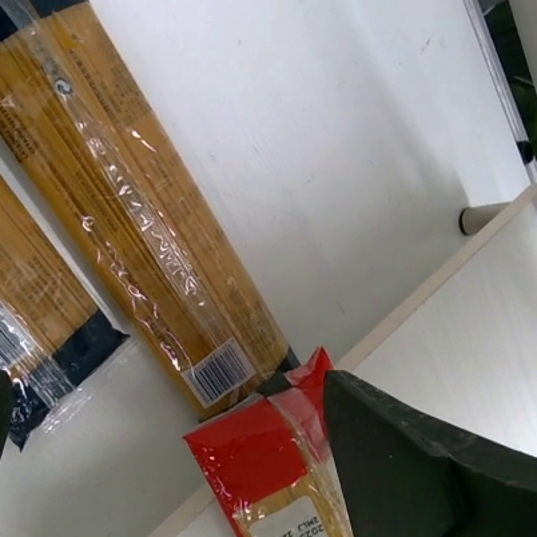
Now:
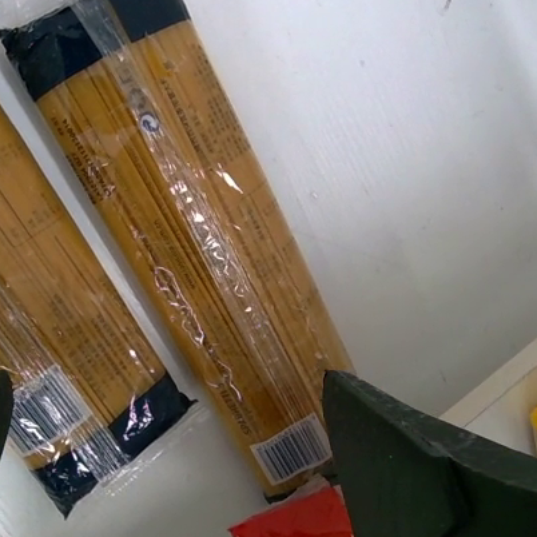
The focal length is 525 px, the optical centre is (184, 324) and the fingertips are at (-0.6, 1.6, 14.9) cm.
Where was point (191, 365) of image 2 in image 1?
[120, 303]
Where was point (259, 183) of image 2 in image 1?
[163, 140]
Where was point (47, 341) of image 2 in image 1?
out of view
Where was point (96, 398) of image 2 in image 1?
[39, 331]
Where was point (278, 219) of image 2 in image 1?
[182, 169]
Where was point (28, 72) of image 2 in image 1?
out of view
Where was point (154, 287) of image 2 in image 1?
[80, 233]
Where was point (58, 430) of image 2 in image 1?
[6, 361]
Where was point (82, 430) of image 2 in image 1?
[29, 361]
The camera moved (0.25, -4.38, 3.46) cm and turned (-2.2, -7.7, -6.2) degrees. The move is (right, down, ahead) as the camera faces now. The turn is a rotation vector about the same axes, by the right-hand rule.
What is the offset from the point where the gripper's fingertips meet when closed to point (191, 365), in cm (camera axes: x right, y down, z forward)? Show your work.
Same point in image 1: (120, 303)
Lens distortion: small
With the camera's turn undone = (120, 303) rotated by (2.2, 7.7, 6.2) degrees = (194, 280)
Shift in y = 280 − 365 = -85 px
Pixels from centre = 280 − 324 = -44 px
Depth = (focal length × move down − pixels from centre × move ahead) ÷ shift = (525 × (-4.38) − (-44) × 3.46) ÷ (-85) = (-2299.5 − (-152.24)) ÷ (-85) = -2147.26 ÷ (-85) = 25.3 cm
Right of the camera = (x − centre x) × depth ÷ focal length = (191 − 184) × 25.3 ÷ 525 = 0.3 cm
Down from the camera = (y − centre y) × depth ÷ focal length = (365 − 324) × 25.3 ÷ 525 = 2.0 cm
Offset = (right, down, depth) − fingertips = (0.3, 2.0, 25.3) − (-0.6, 1.6, 14.9) = (0.9, 0.4, 10.4) cm
Would the fingertips close on that exact spot? no
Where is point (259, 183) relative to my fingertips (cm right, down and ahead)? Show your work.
Same point in image 1: (163, 140)
Lens distortion: small
With the camera's turn undone = (163, 140) rotated by (2.2, 7.7, 6.2) degrees = (255, 118)
Shift in y = 118 − 183 = -65 px
Pixels from centre = 118 − 324 = -206 px
Depth = (focal length × move down − pixels from centre × move ahead) ÷ shift = (525 × (-4.38) − (-206) × 3.46) ÷ (-65) = (-2299.5 − (-712.76)) ÷ (-65) = -1586.74 ÷ (-65) = 24.4 cm
Right of the camera = (x − centre x) × depth ÷ focal length = (259 − 184) × 24.4 ÷ 525 = 3.5 cm
Down from the camera = (y − centre y) × depth ÷ focal length = (183 − 324) × 24.4 ÷ 525 = -6.6 cm
Offset = (right, down, depth) − fingertips = (3.5, -6.6, 24.4) − (-0.6, 1.6, 14.9) = (4.1, -8.2, 9.5) cm
Would the fingertips close on that exact spot? no
